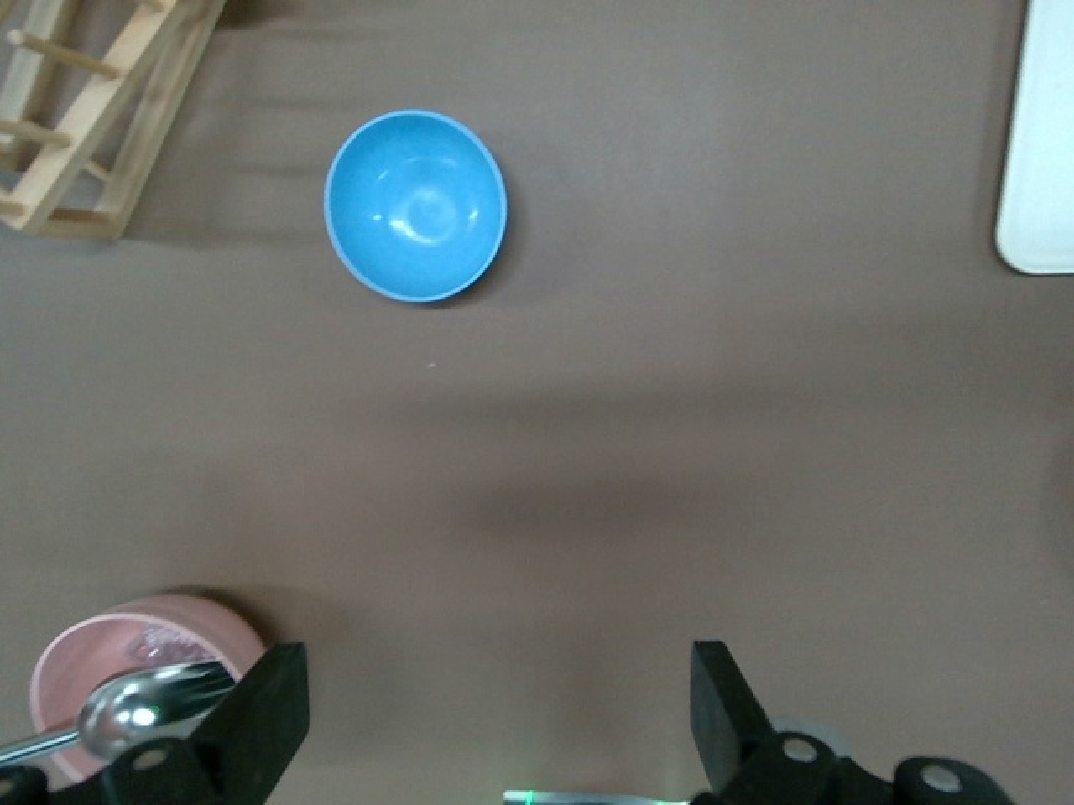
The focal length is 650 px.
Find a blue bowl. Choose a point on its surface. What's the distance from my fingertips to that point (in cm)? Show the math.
Where the fingertips would meet: pixel (501, 655), depth ≈ 16.4 cm
Blue bowl: pixel (415, 197), depth ≈ 50.4 cm
Ahead = object depth - fingertip depth = 50.4 - 16.4 = 34.0 cm
Right of the fingertips ≈ -8.8 cm
Down from the fingertips ≈ -22.8 cm
Straight-line distance = √(ahead² + right² + down²) = √(34.0² + (-8.8)² + (-22.8)²) = 41.9 cm
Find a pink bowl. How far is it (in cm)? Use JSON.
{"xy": [91, 653], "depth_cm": 58.4}
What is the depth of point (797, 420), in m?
0.538
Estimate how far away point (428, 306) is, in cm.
53.8
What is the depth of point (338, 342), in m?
0.551
